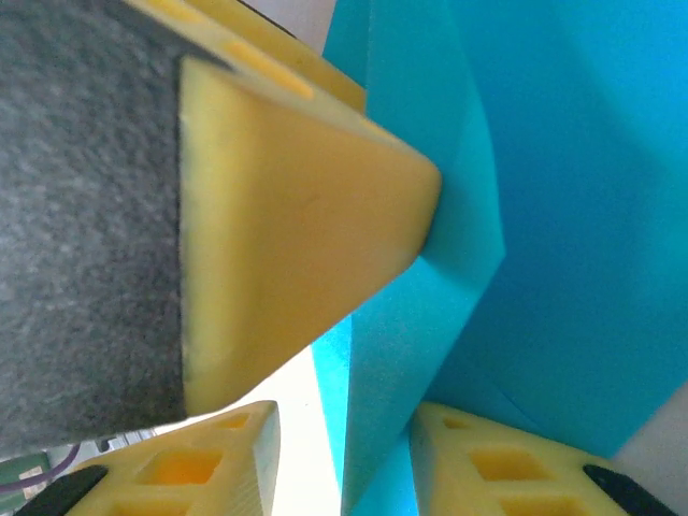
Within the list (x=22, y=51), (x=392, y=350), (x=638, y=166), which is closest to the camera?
(x=22, y=51)

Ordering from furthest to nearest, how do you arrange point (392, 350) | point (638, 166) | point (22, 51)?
1. point (392, 350)
2. point (638, 166)
3. point (22, 51)

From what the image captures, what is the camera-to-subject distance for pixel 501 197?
76 millimetres

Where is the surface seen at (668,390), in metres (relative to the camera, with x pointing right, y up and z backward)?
(0.048, -0.019, -0.062)

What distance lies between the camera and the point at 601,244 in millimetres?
66

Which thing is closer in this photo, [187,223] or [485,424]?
[187,223]

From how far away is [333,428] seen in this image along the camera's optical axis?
0.119 m

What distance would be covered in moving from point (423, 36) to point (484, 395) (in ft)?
0.228

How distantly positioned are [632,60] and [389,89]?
0.038m

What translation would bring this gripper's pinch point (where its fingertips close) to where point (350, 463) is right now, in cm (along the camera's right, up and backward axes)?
(0.1, -1.0, -0.2)

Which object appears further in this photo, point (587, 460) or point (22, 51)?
point (587, 460)

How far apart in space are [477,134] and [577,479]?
5.6 centimetres

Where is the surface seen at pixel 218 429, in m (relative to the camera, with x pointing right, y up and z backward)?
(-0.023, -0.030, -0.076)

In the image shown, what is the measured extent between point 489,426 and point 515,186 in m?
0.043

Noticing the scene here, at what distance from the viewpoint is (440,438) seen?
0.073 meters

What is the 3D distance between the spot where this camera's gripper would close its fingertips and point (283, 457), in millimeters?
64

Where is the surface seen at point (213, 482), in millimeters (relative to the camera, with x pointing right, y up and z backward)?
(-19, -32, -60)

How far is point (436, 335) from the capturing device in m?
0.079

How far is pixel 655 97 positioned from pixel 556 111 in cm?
1.3

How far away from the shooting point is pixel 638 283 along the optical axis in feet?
0.206

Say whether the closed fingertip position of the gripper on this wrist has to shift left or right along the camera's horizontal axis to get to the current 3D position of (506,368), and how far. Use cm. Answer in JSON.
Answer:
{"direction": "right", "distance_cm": 3.0}

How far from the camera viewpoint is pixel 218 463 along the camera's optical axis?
6.7 cm

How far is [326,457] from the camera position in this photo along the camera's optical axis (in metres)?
0.127

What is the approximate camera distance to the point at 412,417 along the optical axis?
0.293ft

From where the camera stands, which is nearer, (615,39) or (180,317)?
(180,317)

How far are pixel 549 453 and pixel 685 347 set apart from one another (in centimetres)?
2.6

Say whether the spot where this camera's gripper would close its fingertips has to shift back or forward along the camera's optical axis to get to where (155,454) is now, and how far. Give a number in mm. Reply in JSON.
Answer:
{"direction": "back", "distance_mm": 26}
